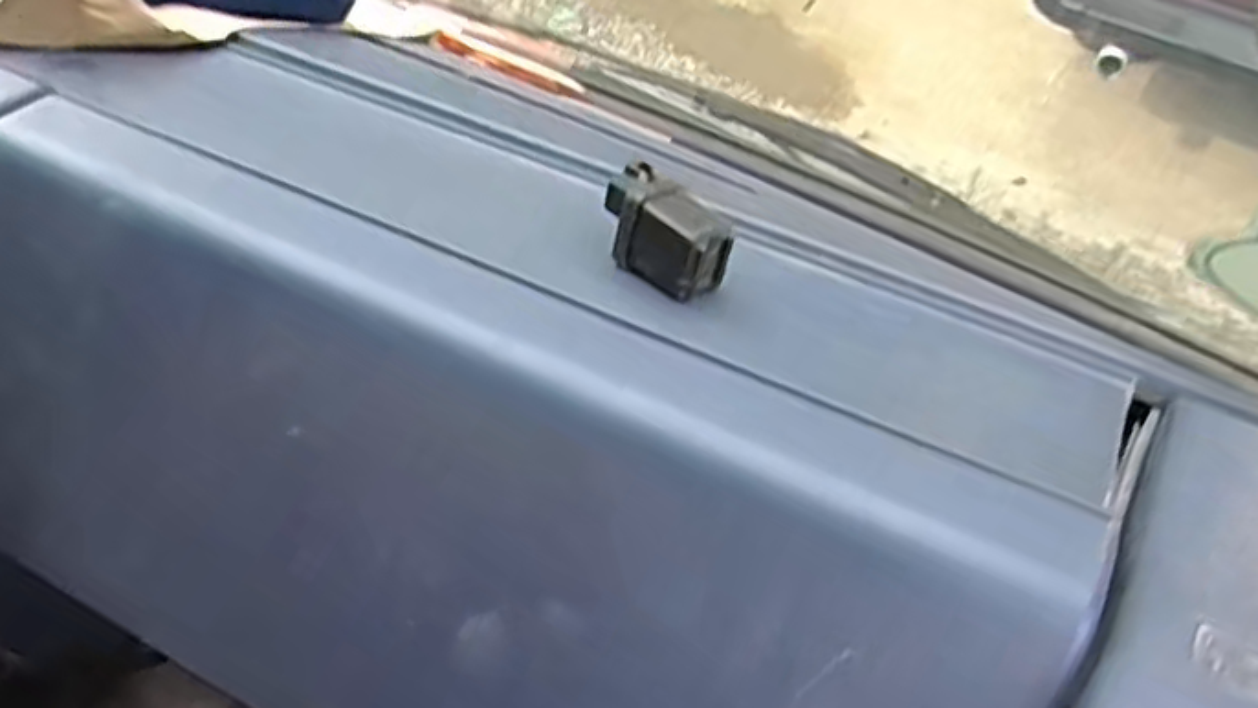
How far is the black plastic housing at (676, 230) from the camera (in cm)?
36.7
